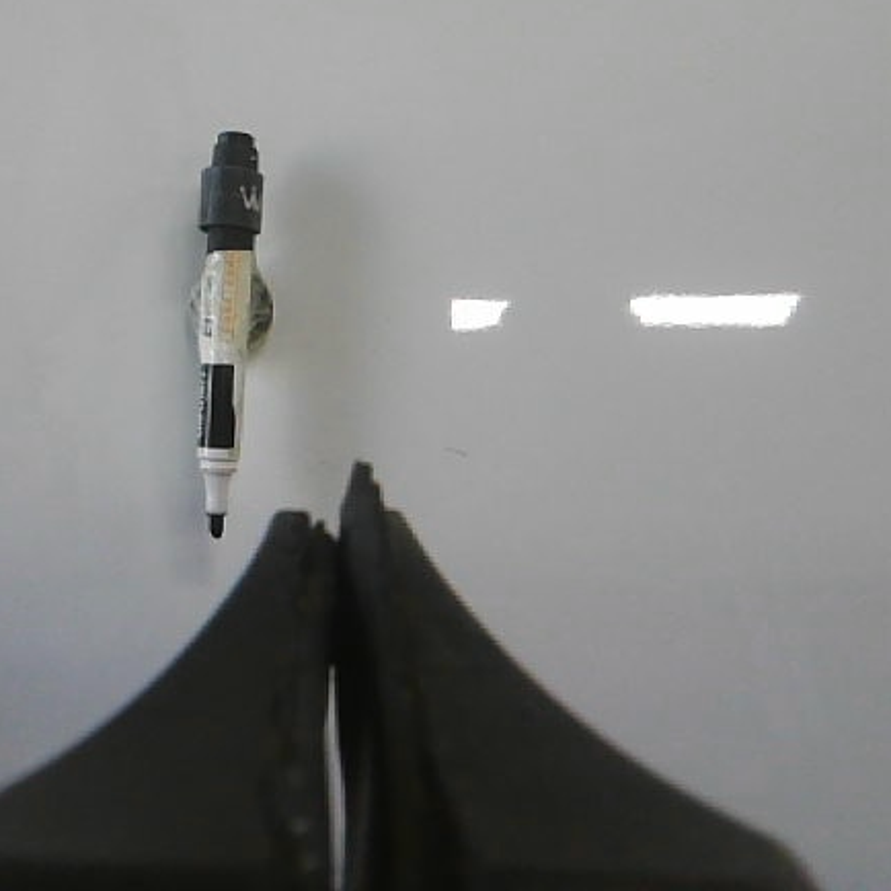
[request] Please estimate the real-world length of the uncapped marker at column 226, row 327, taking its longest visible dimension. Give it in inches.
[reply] around 5 in
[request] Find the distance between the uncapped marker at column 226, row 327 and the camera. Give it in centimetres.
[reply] around 34 cm
